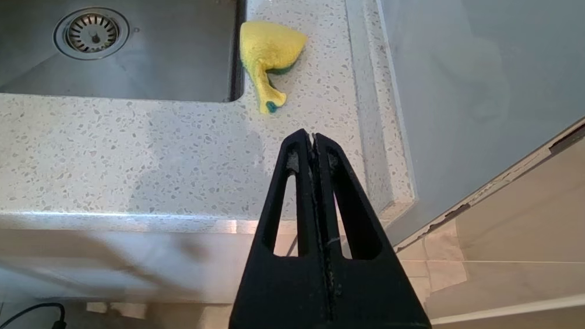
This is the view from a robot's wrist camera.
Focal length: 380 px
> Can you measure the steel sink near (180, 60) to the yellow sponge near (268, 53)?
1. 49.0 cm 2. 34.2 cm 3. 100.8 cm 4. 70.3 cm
2
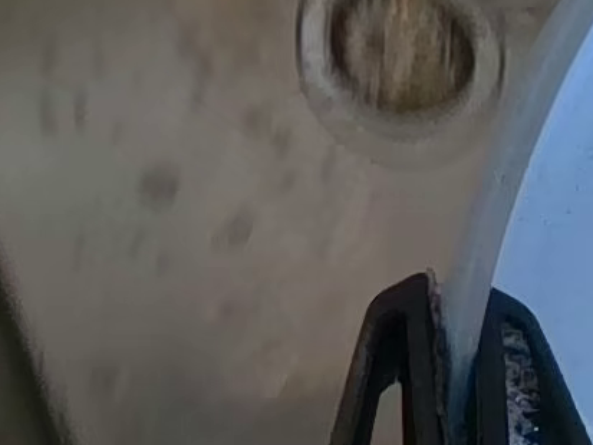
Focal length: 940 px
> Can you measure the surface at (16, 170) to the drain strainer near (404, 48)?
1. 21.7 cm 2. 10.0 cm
1
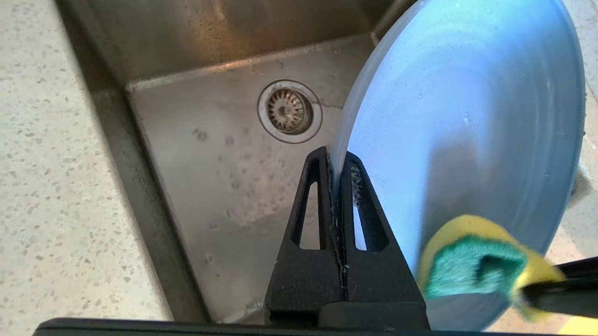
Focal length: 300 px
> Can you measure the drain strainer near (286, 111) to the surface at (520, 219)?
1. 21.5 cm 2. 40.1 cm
2
